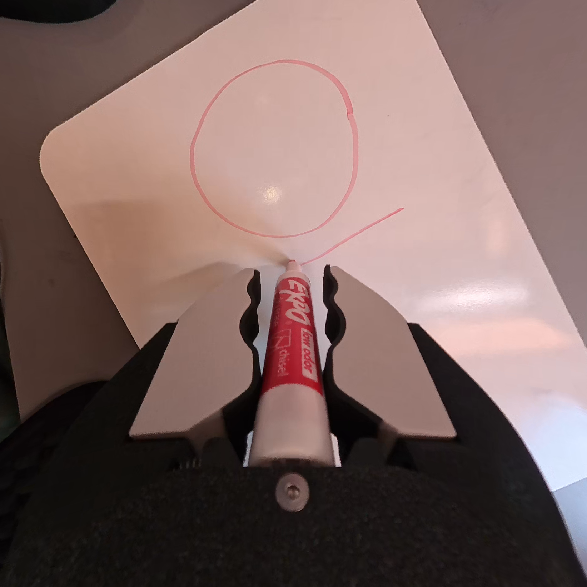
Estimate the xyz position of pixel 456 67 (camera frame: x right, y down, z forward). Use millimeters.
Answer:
(88, -123, 155)

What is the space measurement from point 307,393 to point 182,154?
158 mm

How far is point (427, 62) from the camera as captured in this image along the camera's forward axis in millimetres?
156

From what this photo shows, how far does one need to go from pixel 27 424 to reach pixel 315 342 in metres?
0.189

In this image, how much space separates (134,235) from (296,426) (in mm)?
159

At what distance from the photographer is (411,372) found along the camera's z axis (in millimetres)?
77

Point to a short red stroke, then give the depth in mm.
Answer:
(354, 234), 165 mm

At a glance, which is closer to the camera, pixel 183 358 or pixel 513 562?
pixel 513 562

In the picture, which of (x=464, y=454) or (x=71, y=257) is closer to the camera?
(x=464, y=454)

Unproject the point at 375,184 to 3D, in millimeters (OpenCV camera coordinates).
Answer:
(46, -61, 162)

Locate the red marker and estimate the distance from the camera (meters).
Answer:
(293, 348), 0.083 meters

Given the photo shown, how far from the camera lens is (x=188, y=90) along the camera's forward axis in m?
0.163

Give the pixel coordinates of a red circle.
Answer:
(272, 149)

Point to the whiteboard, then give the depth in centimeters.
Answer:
(469, 207), 16.0 centimeters

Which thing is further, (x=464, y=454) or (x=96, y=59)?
(x=96, y=59)

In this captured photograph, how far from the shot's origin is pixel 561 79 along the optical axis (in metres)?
0.153

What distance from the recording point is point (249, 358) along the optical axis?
0.081 m

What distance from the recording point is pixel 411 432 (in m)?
0.063

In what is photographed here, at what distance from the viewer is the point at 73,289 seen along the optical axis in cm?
17.7

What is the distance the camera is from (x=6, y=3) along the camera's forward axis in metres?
0.157
